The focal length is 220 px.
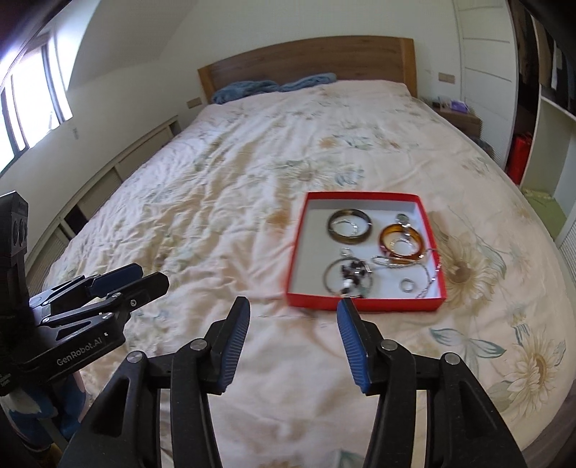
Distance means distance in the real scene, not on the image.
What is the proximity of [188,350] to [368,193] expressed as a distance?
0.366 meters

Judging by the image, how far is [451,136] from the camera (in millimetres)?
564

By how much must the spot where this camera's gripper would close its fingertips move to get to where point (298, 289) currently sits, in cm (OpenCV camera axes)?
(0.6, 2.5, 17.8)

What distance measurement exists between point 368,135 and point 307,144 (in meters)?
0.200

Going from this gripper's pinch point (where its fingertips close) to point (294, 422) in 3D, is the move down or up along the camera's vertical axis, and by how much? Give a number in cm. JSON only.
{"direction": "down", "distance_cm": 13.8}

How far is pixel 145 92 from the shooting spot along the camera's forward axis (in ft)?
4.336

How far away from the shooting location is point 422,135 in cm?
58.9

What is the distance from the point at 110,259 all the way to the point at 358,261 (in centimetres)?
60.2

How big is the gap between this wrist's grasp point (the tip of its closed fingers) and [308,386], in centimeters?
13.1

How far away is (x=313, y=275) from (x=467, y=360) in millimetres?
250

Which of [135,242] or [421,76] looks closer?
[135,242]

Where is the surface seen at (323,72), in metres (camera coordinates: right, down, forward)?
(0.241, -1.376, 1.364)

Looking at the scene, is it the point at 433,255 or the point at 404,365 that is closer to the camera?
the point at 404,365

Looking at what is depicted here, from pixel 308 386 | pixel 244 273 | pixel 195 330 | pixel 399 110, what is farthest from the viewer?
pixel 399 110

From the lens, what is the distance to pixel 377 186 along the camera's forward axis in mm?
417

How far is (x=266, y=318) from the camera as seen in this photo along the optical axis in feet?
0.917

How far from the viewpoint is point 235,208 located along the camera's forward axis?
475 millimetres

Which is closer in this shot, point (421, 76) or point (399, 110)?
point (399, 110)

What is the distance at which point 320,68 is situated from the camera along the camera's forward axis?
133.5 cm

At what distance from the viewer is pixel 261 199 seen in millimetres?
469

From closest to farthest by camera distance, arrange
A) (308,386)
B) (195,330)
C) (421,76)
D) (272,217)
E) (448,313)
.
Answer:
(308,386) → (448,313) → (195,330) → (272,217) → (421,76)

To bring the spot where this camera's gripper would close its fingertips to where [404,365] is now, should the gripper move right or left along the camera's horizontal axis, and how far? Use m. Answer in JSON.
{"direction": "right", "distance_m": 0.037}

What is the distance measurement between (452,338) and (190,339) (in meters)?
0.341

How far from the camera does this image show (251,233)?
1.328 feet

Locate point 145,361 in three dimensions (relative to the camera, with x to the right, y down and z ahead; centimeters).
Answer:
(-5.5, 4.3, 6.0)

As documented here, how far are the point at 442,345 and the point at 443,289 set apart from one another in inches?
2.75

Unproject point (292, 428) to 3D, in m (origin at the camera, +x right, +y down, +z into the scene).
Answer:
(-0.001, 0.178, 0.163)
